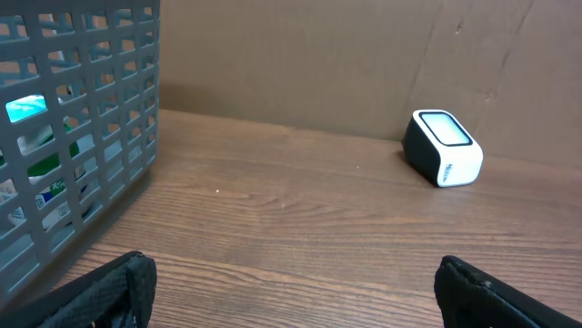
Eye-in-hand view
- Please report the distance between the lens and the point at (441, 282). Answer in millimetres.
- roughly 92 millimetres
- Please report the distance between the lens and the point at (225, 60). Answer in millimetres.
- roughly 594 millimetres
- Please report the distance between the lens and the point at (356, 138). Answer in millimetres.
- roughly 608 millimetres
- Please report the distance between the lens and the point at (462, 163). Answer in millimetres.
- roughly 463 millimetres
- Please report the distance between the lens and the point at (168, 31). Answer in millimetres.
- roughly 579 millimetres
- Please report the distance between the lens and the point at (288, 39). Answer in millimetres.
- roughly 558 millimetres
